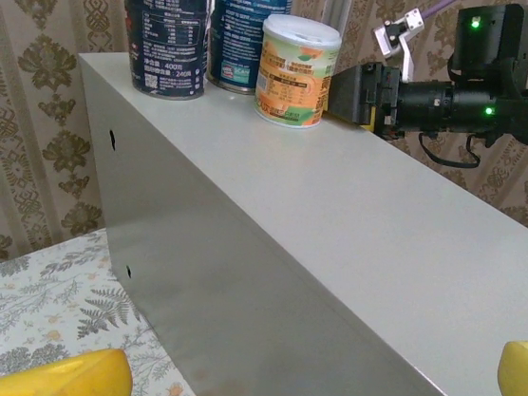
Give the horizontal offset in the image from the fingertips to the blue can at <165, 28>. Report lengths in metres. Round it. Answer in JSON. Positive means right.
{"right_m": -0.13}

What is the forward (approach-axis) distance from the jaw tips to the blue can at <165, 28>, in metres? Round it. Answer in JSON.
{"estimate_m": 0.30}

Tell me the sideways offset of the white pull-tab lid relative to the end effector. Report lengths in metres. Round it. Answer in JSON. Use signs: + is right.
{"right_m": -0.01}

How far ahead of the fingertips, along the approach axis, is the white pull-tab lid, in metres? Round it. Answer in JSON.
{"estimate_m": 0.31}

